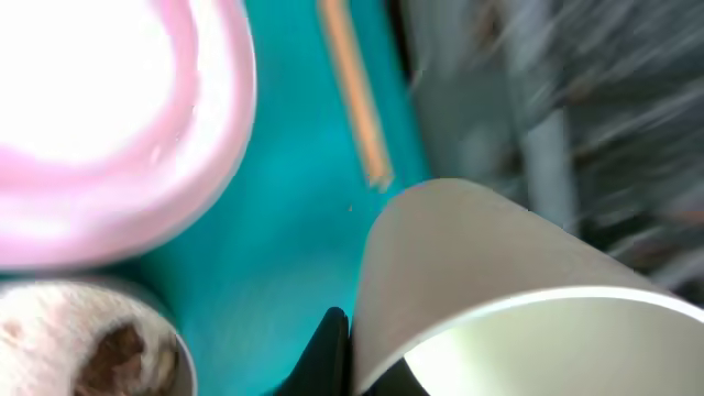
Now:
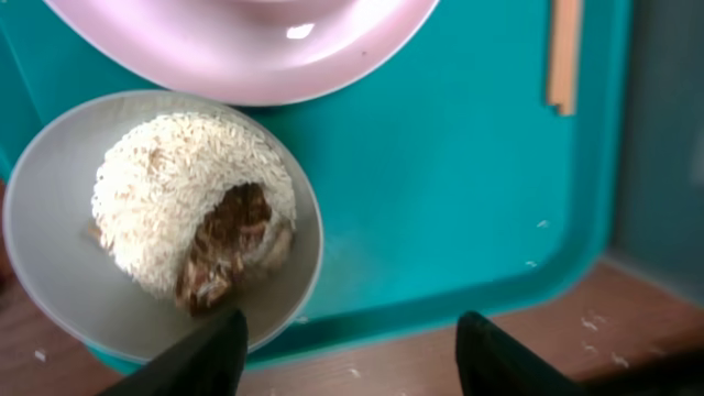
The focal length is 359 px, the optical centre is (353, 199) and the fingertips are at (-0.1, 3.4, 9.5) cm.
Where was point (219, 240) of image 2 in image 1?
[96, 388]
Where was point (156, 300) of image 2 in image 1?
out of view
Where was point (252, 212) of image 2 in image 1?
[124, 351]
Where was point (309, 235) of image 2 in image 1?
[184, 374]
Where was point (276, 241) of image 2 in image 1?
[159, 364]
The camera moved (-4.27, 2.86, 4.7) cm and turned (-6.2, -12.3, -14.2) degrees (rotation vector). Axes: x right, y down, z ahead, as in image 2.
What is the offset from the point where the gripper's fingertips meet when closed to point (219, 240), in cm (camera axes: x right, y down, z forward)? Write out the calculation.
In image 1: (96, 388)
Lens distortion: too large to triangulate
Depth by eye ≈ 16.6 cm
Right of the camera = (x - centre x) · depth / focal length = (219 - 353) · 16.6 / 359 = -6.2 cm
Down from the camera = (y - centre y) · depth / focal length = (240 - 199) · 16.6 / 359 = 1.9 cm
From the fingertips = (right, down, depth) - fingertips = (-6.2, 1.9, 16.6) - (-0.1, 3.4, 9.5) = (-6.1, -1.5, 7.1) cm
Between the fingers? no
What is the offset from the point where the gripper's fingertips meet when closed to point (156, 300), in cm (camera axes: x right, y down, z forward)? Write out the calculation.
In image 1: out of view, so can't triangulate
Depth by eye ≈ 17.4 cm
Right of the camera ≈ -9.7 cm
Down from the camera ≈ 5.0 cm
From the fingertips = (right, down, depth) - fingertips = (-9.7, 5.0, 17.4) - (-0.1, 3.4, 9.5) = (-9.6, 1.6, 7.9) cm
Between the fingers? no
